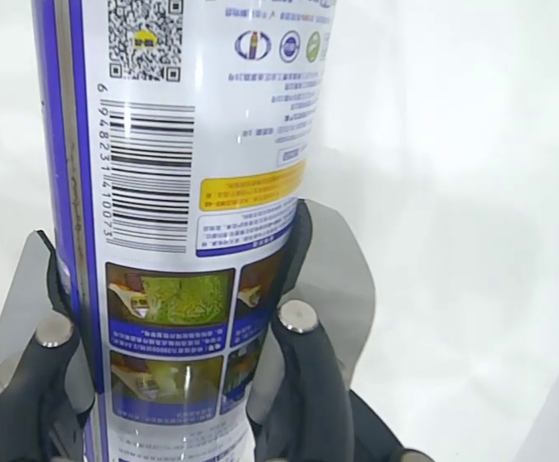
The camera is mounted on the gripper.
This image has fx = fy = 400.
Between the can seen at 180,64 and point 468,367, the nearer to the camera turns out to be the can seen at 180,64.
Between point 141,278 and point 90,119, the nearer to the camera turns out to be point 90,119.
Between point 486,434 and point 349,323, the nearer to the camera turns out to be point 349,323.
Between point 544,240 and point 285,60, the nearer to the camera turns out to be point 285,60.
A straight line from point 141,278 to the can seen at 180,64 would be 51 mm long.
